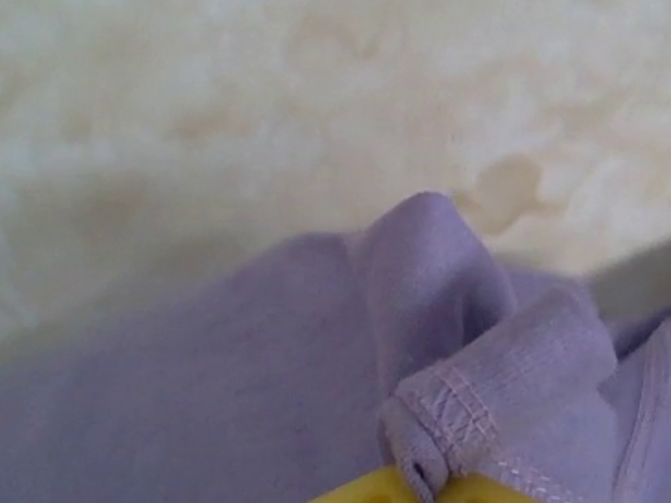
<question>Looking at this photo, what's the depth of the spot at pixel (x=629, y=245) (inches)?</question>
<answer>10.2 inches</answer>
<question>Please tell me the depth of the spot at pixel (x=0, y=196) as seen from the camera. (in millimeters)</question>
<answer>262 millimeters</answer>
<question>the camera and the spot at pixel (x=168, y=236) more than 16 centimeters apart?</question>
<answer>yes</answer>
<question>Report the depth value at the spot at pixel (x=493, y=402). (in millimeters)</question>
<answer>96 millimeters</answer>
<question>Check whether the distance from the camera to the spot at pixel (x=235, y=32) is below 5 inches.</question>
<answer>no</answer>
